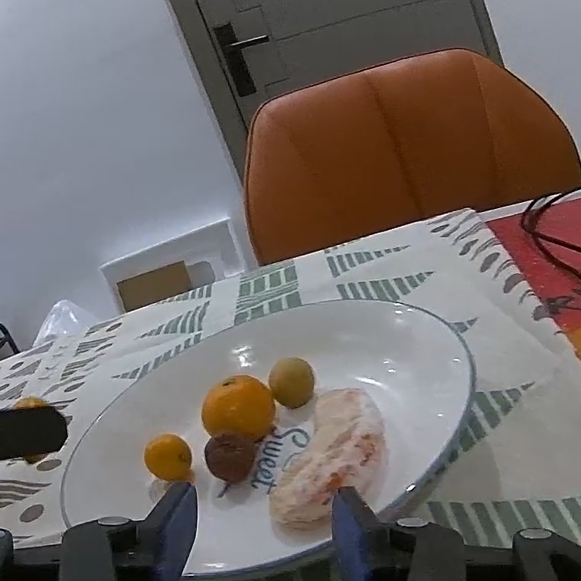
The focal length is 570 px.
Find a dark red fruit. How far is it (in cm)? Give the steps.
Position in the image: (228, 455)
Endpoints: (204, 450), (253, 468)
Apparent size = √((253 − 204)² + (468 − 450)²) = 52 px
Physical size ≈ 2.5 cm
Depth = focal length × physical size ÷ apparent size = 570 × 2.5 ÷ 52 = 27.4 cm
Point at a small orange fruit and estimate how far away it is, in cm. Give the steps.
Position in the image: (168, 455)
Endpoints: (143, 457), (192, 457)
Apparent size = 192 − 143 = 49 px
Physical size ≈ 2.6 cm
Depth = focal length × physical size ÷ apparent size = 570 × 2.6 ÷ 49 = 30.2 cm
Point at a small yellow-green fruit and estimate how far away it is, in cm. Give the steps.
Position in the image: (291, 382)
Endpoints: (291, 357), (291, 409)
Apparent size = 409 − 357 = 52 px
Physical size ≈ 2.8 cm
Depth = focal length × physical size ÷ apparent size = 570 × 2.8 ÷ 52 = 30.7 cm
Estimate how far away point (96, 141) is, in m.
1.656
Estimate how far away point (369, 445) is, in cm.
24.0
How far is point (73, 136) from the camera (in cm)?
164.7
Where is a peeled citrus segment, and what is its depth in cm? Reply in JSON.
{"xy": [331, 458], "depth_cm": 24.1}
